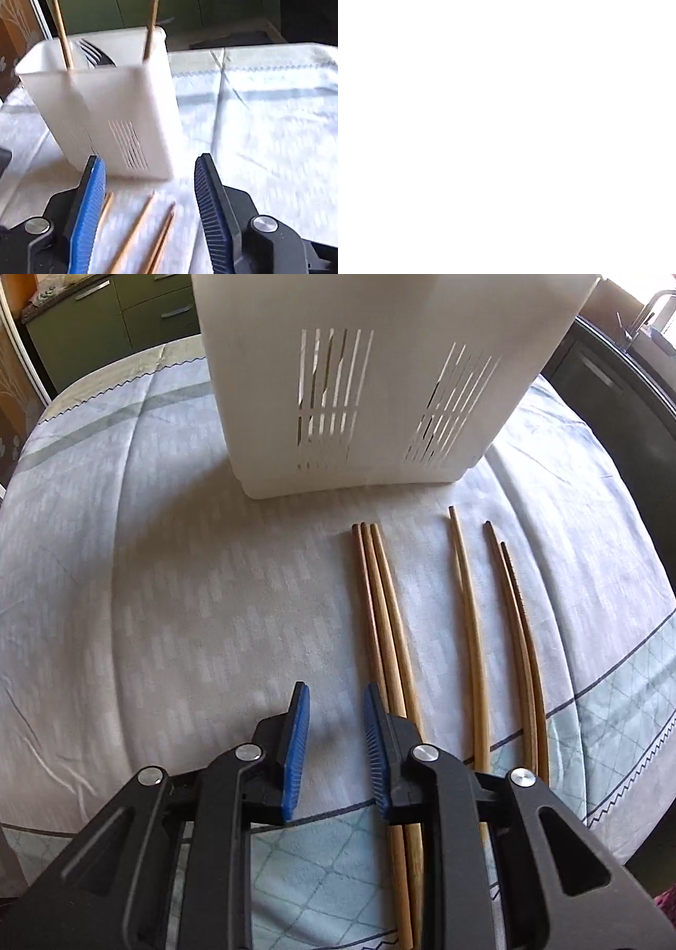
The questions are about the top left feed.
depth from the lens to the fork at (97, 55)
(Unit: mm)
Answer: around 306 mm
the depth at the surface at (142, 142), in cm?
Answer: around 31.2 cm
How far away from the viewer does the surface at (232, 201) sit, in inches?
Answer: around 4.0 in
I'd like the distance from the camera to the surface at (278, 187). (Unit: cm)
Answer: around 32.1 cm
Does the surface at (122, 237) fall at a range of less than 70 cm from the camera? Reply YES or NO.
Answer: YES
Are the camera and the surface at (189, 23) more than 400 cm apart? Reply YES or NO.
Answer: NO
